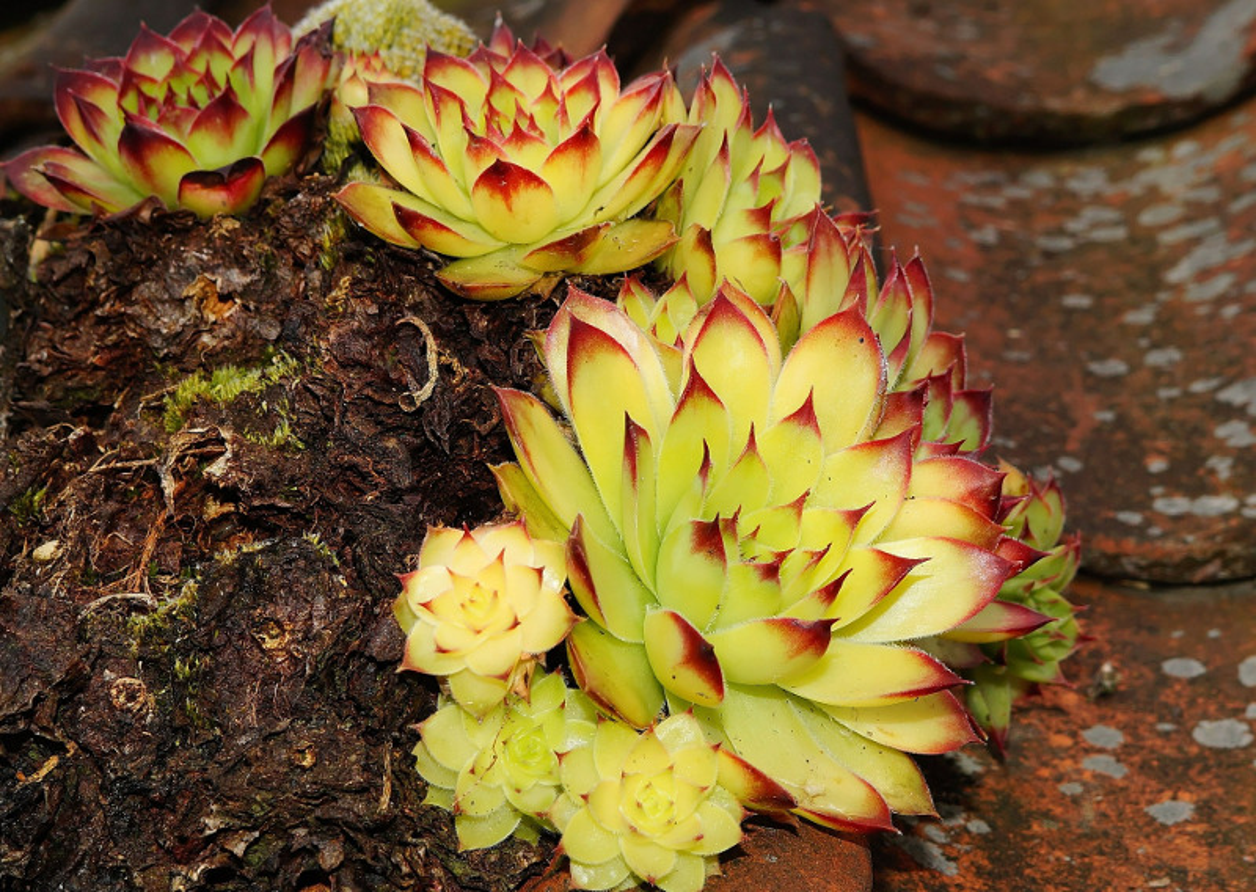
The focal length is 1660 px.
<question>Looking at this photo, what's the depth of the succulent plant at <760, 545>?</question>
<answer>about 0.266 m</answer>
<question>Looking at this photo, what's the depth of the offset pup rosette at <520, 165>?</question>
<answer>about 0.283 m</answer>
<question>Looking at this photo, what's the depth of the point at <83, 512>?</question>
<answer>about 0.279 m</answer>
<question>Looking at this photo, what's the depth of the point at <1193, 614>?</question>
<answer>about 0.366 m</answer>
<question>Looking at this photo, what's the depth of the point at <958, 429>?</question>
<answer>about 0.321 m</answer>
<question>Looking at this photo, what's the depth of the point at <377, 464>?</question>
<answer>about 0.281 m</answer>
